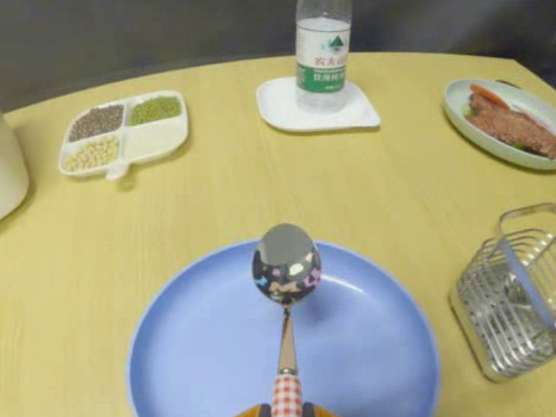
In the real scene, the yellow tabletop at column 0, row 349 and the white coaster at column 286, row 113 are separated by 44.2 cm, point to point.
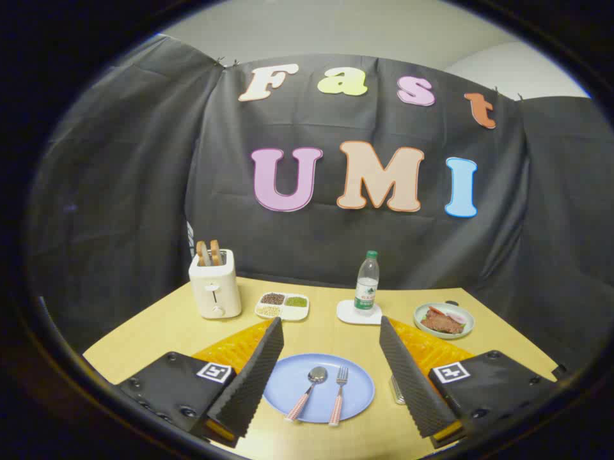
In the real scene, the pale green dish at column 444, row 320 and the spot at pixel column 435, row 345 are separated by 52.4 cm, point to point.
